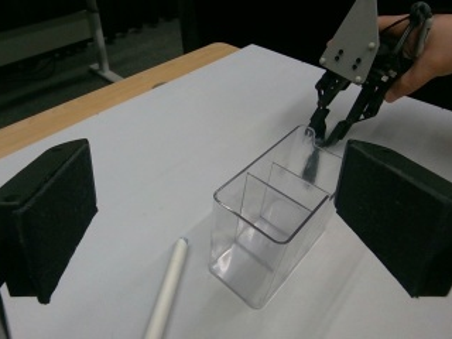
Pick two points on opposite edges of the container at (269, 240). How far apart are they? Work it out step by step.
Real span ≈ 15.1 cm
Opposite edges: (217, 277), (318, 150)
Span in the image = √((318 − 217)² + (277 − 150)²) = 162 px
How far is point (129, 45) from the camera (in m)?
2.404
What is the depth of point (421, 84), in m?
0.344
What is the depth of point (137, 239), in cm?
31.4
